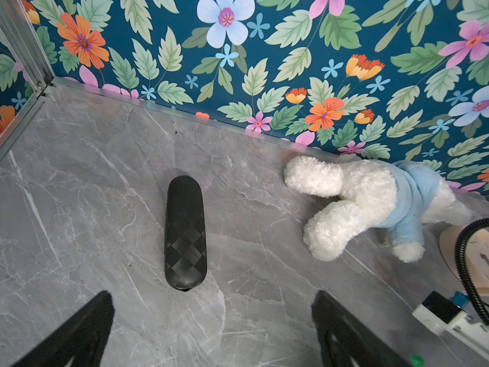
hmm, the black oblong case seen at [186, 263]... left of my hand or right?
left

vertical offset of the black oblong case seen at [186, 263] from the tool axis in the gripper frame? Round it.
13 cm down

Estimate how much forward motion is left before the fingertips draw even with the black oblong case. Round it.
15 cm

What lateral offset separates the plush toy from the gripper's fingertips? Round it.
30 cm right

